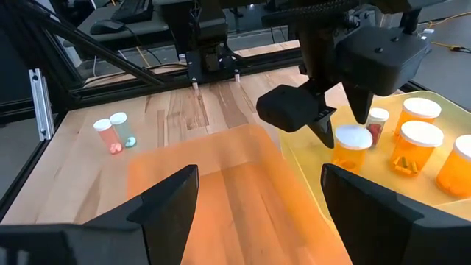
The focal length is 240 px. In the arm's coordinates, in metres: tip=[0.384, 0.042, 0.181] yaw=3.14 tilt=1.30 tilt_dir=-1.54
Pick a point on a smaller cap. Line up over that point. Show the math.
Smaller cap: at (101, 124)
Spot straight below the gripper: below the picture
Gap right in the picture ≈ -0.251 m
Gap up in the picture ≈ 0.243 m
Picture right, in the arm's axes = (cos(yaw), sin(yaw)) = (cos(3.14), sin(3.14)) = (-1.000, 0.002)
Picture up, in the arm's axes = (-sin(yaw), cos(yaw)) = (-0.002, -1.000)
Move = gap right × picture right + gap up × picture up = -0.251 × (-1.000, 0.002) + 0.243 × (-0.002, -1.000) = (0.251, -0.244) m
Goal = tip + move = (0.384, 0.042) + (0.251, -0.244) = (0.635, -0.202) m
Length of the move = √(0.251² + (-0.244)²) = 0.350 m
Lined up before moving (within 0.02 m)? 0.350 ≥ 0.02, so no
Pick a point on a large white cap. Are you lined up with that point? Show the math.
Large white cap: at (421, 107)
Spot straight below the gripper: below the picture
Gap right in the picture ≈ 0.228 m
Gap up in the picture ≈ 0.212 m
Picture right, in the arm's axes = (cos(yaw), sin(yaw)) = (cos(3.14), sin(3.14)) = (-1.000, 0.002)
Picture up, in the arm's axes = (-sin(yaw), cos(yaw)) = (-0.002, -1.000)
Move = gap right × picture right + gap up × picture up = 0.228 × (-1.000, 0.002) + 0.212 × (-0.002, -1.000) = (-0.228, -0.212) m
Goal = tip + move = (0.384, 0.042) + (-0.228, -0.212) = (0.156, -0.170) m
Length of the move = √((-0.228)² + (-0.212)²) = 0.311 m
Lined up (within 0.02 m)? 0.311 ≥ 0.02, so no
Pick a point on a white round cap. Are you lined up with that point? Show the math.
White round cap: at (421, 132)
Spot straight below the gripper: below the picture
Gap right in the picture ≈ 0.198 m
Gap up in the picture ≈ 0.158 m
Picture right, in the arm's axes = (cos(yaw), sin(yaw)) = (cos(3.14), sin(3.14)) = (-1.000, 0.002)
Picture up, in the arm's axes = (-sin(yaw), cos(yaw)) = (-0.002, -1.000)
Move = gap right × picture right + gap up × picture up = 0.198 × (-1.000, 0.002) + 0.158 × (-0.002, -1.000) = (-0.198, -0.158) m
Goal = tip + move = (0.384, 0.042) + (-0.198, -0.158) = (0.186, -0.116) m
Length of the move = √((-0.198)² + (-0.158)²) = 0.253 m
Lined up (within 0.02 m)? 0.253 ≥ 0.02, so no
